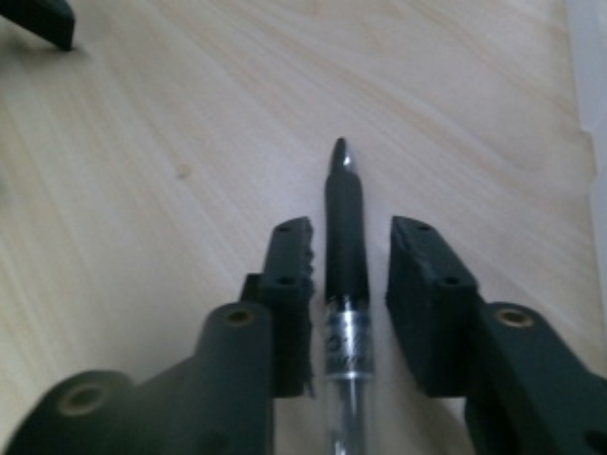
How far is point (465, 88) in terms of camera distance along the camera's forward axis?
14.3cm

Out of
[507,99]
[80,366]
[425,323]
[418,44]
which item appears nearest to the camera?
[425,323]

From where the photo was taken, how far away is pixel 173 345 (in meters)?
0.12

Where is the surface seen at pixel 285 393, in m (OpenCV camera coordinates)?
(-0.003, 0.032, 0.078)

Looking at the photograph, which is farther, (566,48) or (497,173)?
(566,48)

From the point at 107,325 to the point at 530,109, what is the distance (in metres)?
0.15

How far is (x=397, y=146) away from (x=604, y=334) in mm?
78

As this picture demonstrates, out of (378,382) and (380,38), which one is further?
(380,38)

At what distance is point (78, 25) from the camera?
0.21 metres

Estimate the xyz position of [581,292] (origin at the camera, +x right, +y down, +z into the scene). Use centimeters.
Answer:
(7.1, 1.7, 10.3)

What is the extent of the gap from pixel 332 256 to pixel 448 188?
0.164 feet

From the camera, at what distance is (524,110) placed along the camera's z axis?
134 millimetres

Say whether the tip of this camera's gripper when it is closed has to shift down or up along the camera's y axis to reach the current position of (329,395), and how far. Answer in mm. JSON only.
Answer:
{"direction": "down", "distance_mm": 28}

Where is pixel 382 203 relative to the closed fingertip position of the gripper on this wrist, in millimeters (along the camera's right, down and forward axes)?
(12, -14, 14)

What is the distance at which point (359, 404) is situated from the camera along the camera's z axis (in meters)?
0.09

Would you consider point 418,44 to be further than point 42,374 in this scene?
Yes

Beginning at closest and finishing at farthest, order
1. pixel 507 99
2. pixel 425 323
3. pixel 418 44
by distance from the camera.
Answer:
1. pixel 425 323
2. pixel 507 99
3. pixel 418 44

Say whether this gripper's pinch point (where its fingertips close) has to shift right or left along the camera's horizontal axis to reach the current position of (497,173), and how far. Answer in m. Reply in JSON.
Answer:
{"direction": "right", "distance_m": 0.048}

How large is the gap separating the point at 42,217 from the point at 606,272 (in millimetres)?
177

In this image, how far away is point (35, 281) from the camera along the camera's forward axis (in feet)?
0.44

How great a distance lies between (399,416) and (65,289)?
10.6cm

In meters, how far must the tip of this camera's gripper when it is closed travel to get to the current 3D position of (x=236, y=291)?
0.03

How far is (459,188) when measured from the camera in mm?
124

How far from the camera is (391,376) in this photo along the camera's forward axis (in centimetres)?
9.2

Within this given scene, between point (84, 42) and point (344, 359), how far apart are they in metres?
0.20

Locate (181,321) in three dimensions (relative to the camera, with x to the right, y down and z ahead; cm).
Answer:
(-3.5, 2.7, 11.9)

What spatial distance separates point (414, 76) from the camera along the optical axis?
15.0cm
